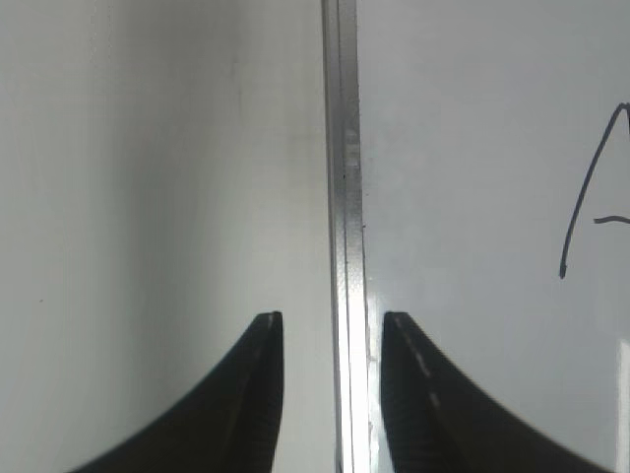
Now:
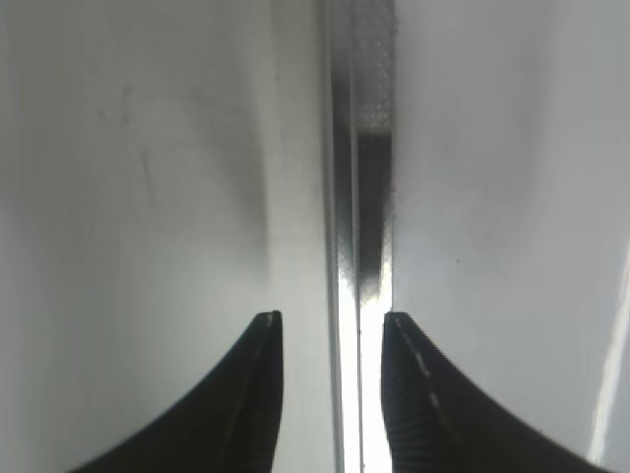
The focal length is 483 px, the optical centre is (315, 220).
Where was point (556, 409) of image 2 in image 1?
[456, 240]
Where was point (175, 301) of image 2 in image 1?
[250, 168]
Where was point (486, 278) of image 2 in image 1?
[410, 157]
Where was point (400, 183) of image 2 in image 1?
[363, 105]
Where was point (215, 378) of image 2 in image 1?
on the gripper
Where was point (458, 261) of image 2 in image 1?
[394, 147]
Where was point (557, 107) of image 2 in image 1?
[434, 71]
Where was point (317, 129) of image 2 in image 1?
[324, 80]
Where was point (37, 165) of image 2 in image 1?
[192, 94]
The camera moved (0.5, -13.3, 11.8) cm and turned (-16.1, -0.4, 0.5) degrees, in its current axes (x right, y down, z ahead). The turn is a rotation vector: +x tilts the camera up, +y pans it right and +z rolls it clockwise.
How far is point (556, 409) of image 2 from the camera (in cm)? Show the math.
In image 1: (456, 240)
Lens distortion: small
Corrected for the turn = (456, 240) rotated by (16.1, 0.4, -0.5) degrees = (463, 101)
Shift in y = 101 - 409 = -308 px
Pixels from centre = 101 - 220 = -119 px
Depth = (focal length * move down - pixels from centre * move ahead) / shift = (483 * (-13.3) - (-119) * 11.8) / (-308) = (-6423.9 - (-1404.2)) / (-308) = -5019.7 / (-308) = 16.3 cm
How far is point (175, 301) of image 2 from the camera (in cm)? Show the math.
In image 1: (250, 168)
Lens distortion: small
Corrected for the turn = (250, 168) rotated by (16.1, 0.4, -0.5) degrees = (248, 23)
Shift in y = 23 - 301 = -278 px
Pixels from centre = 23 - 220 = -197 px
Depth = (focal length * move down - pixels from centre * move ahead) / shift = (483 * (-13.3) - (-197) * 11.8) / (-278) = (-6423.9 - (-2324.6)) / (-278) = -4099.3 / (-278) = 14.7 cm
